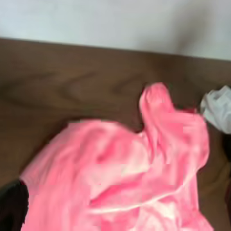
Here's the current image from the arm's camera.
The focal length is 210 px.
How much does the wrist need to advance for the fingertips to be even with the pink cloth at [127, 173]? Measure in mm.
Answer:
Approximately 201 mm.
